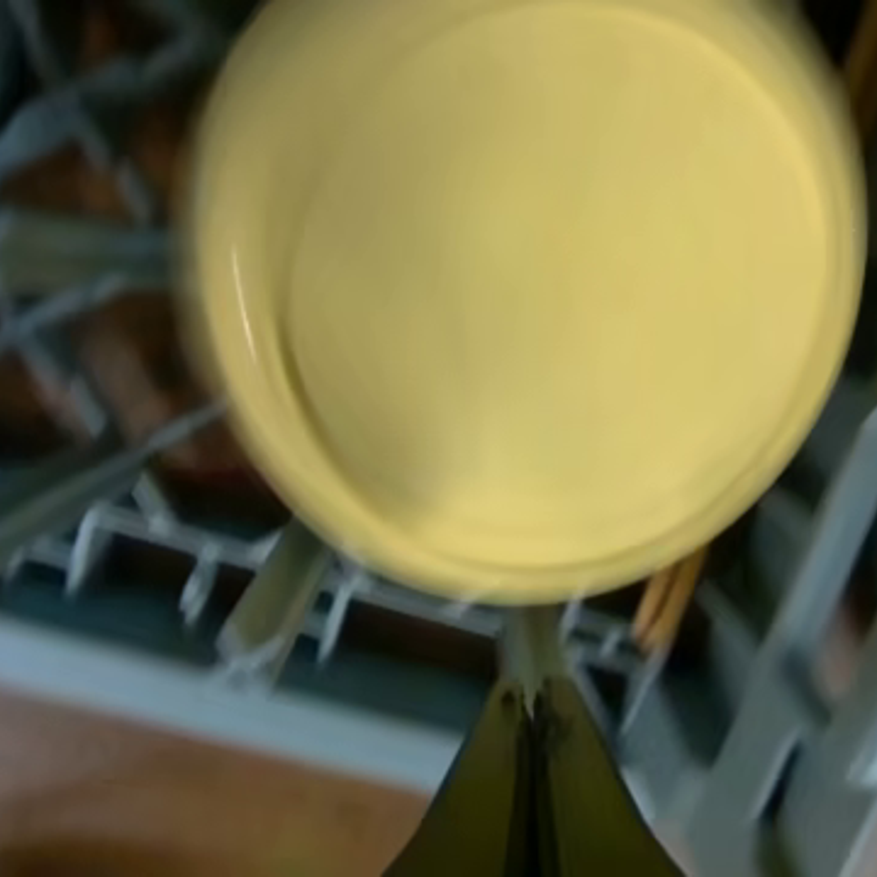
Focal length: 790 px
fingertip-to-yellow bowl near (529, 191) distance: 7.1 centimeters
